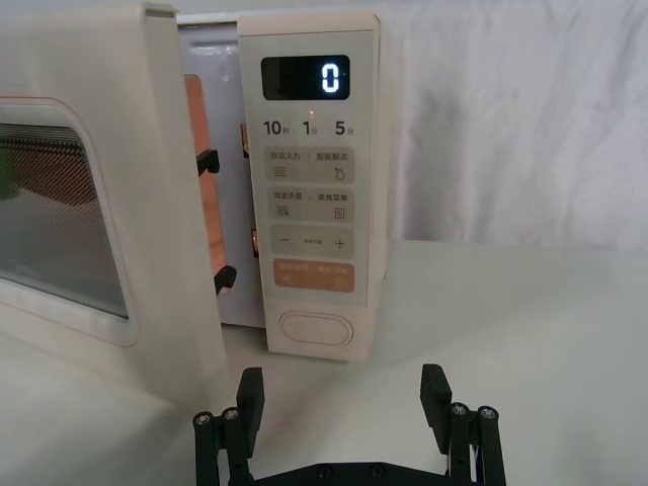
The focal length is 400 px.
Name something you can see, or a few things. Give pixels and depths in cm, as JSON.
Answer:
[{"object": "oval button", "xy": [317, 328], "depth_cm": 30.5}]

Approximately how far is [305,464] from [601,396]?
22.5cm

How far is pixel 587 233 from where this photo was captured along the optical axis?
59.0cm

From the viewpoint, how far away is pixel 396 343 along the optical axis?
354mm

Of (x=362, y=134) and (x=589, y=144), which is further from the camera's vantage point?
(x=589, y=144)

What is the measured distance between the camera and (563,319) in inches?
14.99

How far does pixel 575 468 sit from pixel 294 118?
27.6cm

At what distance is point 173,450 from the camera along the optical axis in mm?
259

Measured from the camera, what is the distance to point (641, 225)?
0.571 meters

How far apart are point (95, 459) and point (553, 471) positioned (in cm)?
28.8

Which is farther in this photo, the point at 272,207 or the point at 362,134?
the point at 272,207

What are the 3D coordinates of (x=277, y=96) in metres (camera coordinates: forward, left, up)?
(0.240, 0.027, 0.090)

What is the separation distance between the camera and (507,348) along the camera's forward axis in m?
0.345

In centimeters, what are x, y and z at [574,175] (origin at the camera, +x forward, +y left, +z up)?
(56.2, -35.7, 9.9)

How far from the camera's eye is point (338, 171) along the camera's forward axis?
0.824 ft

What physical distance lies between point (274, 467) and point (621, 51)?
605 millimetres

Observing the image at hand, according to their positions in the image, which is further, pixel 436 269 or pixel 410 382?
pixel 436 269

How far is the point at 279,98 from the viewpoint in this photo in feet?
0.788
